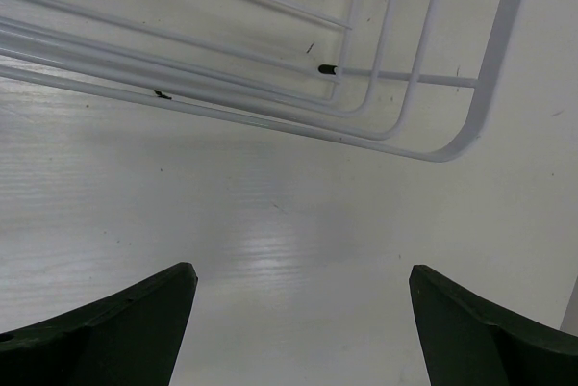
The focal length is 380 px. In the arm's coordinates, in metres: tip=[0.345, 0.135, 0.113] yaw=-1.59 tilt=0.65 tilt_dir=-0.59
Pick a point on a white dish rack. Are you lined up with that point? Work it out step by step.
White dish rack: pixel (208, 91)
Where the gripper would land if lowered straight down: (247, 205)
Offset right in the image ≈ -0.018 m
Offset up in the image ≈ 0.068 m
Image right, in the arm's axes = (cos(yaw), sin(yaw)) = (cos(-1.59), sin(-1.59)) = (-0.019, -1.000)
Image up, in the arm's axes = (-sin(yaw), cos(yaw)) = (1.000, -0.019)
Move = offset right × image right + offset up × image up = -0.018 × (-0.019, -1.000) + 0.068 × (1.000, -0.019) = (0.068, 0.017) m
Target = tip + move = (0.345, 0.135) + (0.068, 0.017) = (0.413, 0.152) m
Distance to move = √(0.068² + 0.017²) = 0.070 m
Lined up (within 0.02 m)? 0.070 ≥ 0.02, so no
